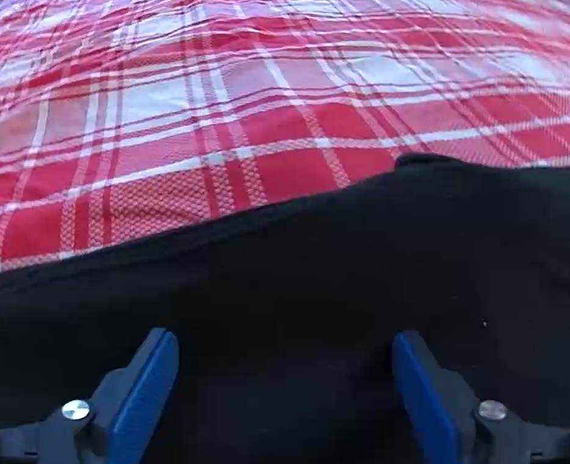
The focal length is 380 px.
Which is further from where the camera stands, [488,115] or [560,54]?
[560,54]

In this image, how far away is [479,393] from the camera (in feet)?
0.33

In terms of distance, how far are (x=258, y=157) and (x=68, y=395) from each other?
0.430 feet

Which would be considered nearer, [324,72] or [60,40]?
[324,72]

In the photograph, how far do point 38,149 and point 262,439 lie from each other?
202mm

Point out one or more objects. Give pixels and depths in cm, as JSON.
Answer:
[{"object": "red plaid bed", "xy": [231, 64], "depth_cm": 24.6}]

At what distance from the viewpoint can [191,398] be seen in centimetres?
10.1

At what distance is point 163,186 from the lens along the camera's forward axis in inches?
6.45

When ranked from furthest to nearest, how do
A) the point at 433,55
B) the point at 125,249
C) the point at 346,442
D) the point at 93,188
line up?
the point at 433,55 → the point at 93,188 → the point at 125,249 → the point at 346,442

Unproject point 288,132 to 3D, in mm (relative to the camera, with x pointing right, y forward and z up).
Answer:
(2, 190, 52)

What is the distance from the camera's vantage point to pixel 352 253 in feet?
0.42

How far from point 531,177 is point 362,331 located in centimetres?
11.6

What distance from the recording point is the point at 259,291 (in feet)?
0.39

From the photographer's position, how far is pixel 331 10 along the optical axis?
33.9 cm

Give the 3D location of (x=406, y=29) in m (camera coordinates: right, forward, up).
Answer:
(0.118, 0.311, 0.196)

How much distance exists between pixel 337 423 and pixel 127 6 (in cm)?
48.8

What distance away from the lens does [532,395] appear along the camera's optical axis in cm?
9.8

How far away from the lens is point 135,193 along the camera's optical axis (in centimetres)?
16.0
